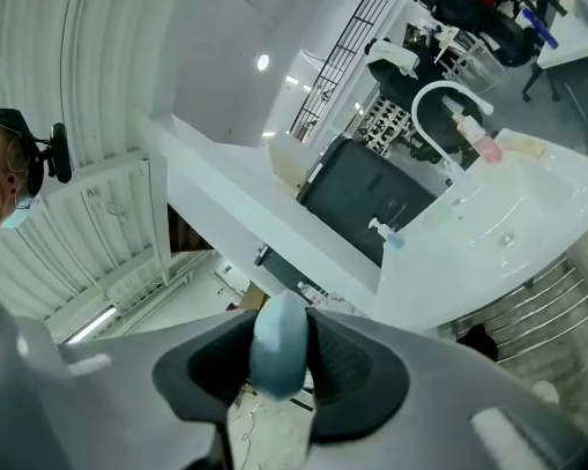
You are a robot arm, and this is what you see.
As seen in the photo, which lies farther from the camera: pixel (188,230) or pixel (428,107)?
pixel (188,230)
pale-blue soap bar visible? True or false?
true
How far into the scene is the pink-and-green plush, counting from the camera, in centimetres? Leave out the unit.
not in frame
